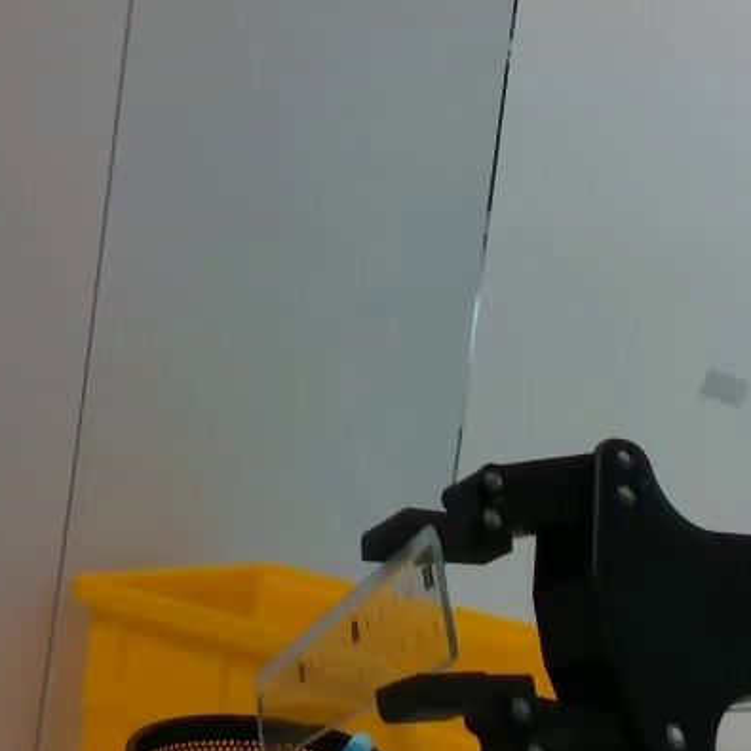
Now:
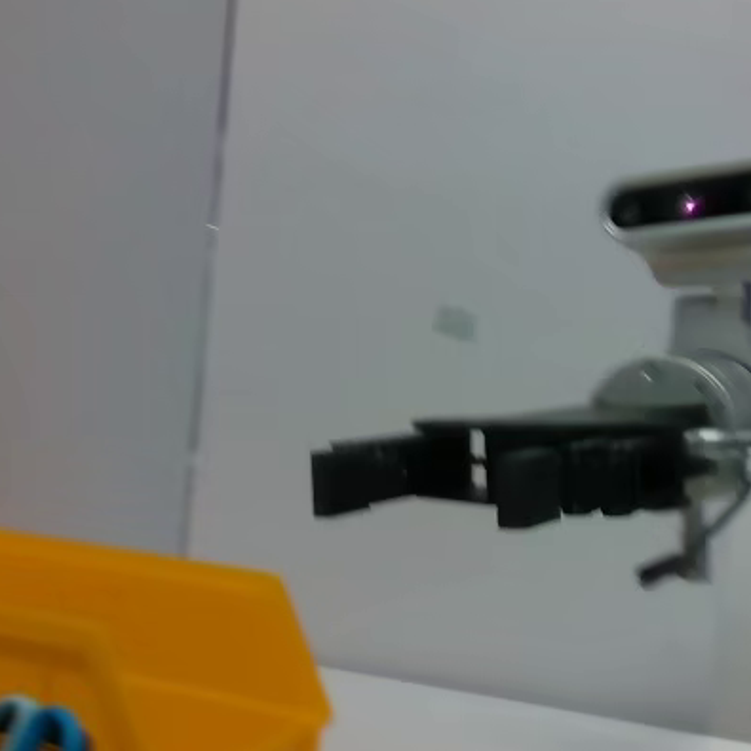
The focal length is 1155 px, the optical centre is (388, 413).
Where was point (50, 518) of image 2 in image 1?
[324, 561]
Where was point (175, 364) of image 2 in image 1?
[442, 421]
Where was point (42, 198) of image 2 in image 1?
[335, 261]
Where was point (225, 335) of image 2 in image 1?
[490, 395]
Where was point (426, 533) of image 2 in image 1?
hidden
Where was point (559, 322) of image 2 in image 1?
out of view
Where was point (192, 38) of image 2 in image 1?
[475, 113]
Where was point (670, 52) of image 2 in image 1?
out of view
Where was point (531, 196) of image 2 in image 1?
out of view
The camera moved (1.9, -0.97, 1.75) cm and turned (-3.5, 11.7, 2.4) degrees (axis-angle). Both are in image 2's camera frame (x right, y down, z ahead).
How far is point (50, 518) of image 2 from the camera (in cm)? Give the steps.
In image 1: (324, 561)
Lens distortion: small
With the camera's turn undone = (324, 561) rotated by (3.5, -11.7, -2.4) degrees = (87, 501)
Disparity in x = 87 − 50 = 37 px
Pixels from centre = 87 − 388 = -301 px
Depth = (focal length × move right − pixels from centre × move ahead) ÷ disparity = (1155 × 1.9 − (-301) × 1.75) ÷ 37 = (2194.5 − (-526.75)) ÷ 37 = 2721.25 ÷ 37 = 73.5 cm
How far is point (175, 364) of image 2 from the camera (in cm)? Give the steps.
In image 1: (442, 421)
Lens distortion: small
With the camera's turn undone = (442, 421) rotated by (3.5, -11.7, -2.4) degrees = (203, 353)
Disparity in x = 203 − 175 = 28 px
Pixels from centre = 203 − 388 = -185 px
Depth = (focal length × move right − pixels from centre × move ahead) ÷ disparity = (1155 × 1.9 − (-185) × 1.75) ÷ 28 = (2194.5 − (-323.75)) ÷ 28 = 2518.25 ÷ 28 = 89.9 cm
